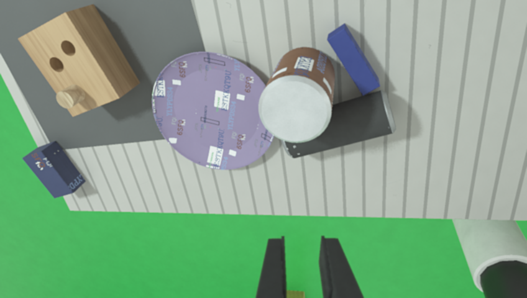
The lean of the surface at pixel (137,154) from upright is 90°.
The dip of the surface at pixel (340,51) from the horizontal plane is 0°.
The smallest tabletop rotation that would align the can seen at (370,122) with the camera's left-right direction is 23°.
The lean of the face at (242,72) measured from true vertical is 67°.
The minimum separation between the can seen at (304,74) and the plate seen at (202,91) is 0.9 cm.
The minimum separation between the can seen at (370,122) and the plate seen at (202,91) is 0.7 cm.
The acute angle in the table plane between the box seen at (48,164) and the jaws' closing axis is 68°.
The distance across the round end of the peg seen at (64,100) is 2.3 cm.
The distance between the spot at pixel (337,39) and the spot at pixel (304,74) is 7.9 cm.
